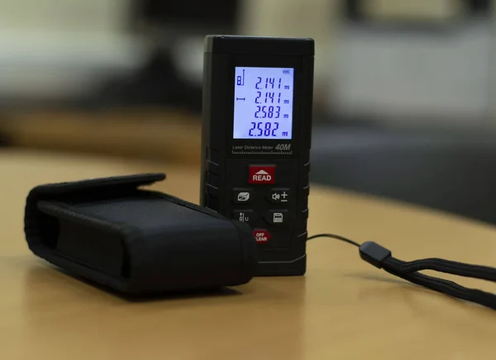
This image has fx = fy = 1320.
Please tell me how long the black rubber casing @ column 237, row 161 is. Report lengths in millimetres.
It measures roughly 115mm.
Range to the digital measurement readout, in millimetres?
633mm, roughly.
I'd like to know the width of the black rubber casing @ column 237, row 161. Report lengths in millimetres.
Somewhere near 52mm.
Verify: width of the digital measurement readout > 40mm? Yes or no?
No.
